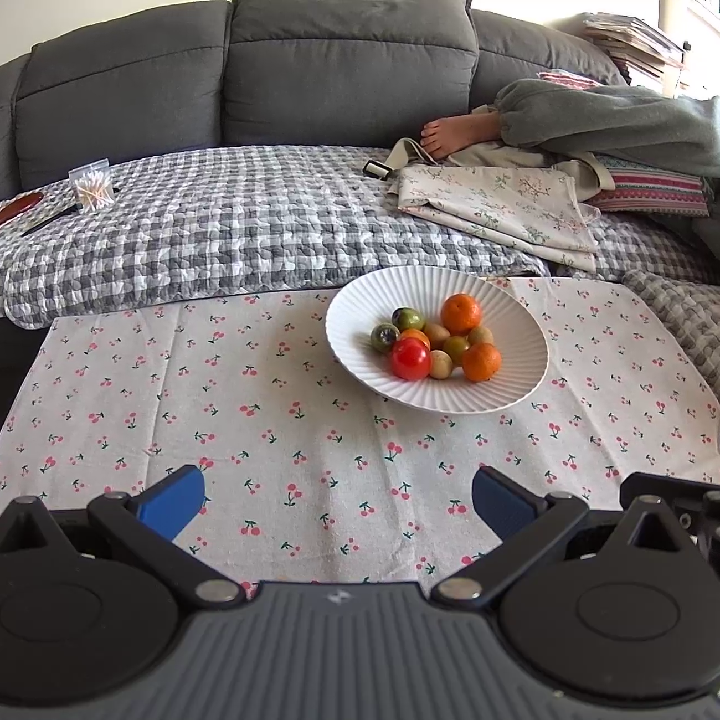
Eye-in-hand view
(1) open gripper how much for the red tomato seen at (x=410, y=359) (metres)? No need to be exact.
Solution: 0.04 m.
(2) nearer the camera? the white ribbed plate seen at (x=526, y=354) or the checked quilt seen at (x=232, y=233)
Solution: The white ribbed plate.
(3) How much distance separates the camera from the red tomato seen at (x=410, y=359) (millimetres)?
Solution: 347 mm.
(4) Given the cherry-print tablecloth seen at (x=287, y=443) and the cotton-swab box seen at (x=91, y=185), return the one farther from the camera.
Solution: The cotton-swab box.
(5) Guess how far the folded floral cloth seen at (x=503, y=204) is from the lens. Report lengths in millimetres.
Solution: 585 mm.
